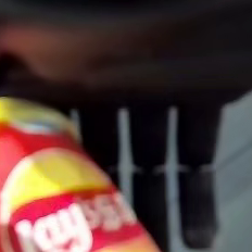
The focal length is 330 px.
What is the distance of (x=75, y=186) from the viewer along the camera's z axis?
6.9 cm

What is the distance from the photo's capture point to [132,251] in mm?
68

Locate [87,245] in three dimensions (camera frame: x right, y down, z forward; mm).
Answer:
(-8, 24, 63)

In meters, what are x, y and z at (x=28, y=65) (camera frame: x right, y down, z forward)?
(-0.018, -0.011, 0.063)

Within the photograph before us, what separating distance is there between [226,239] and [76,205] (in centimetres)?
32.3

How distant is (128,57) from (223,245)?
336 mm

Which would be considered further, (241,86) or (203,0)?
(241,86)

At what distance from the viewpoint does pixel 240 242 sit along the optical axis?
0.340m

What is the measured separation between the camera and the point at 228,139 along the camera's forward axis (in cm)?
34.1

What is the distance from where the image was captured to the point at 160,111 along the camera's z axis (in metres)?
0.101

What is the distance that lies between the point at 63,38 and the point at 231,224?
33.3cm

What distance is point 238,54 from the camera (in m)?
0.063

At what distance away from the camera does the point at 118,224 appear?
2.74 inches

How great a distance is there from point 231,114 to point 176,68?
0.957ft

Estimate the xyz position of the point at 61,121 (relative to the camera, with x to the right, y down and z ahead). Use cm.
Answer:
(-1.5, -0.1, 7.9)

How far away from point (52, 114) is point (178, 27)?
0.036 metres

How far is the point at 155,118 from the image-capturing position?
0.340ft

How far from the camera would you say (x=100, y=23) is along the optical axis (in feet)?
0.186
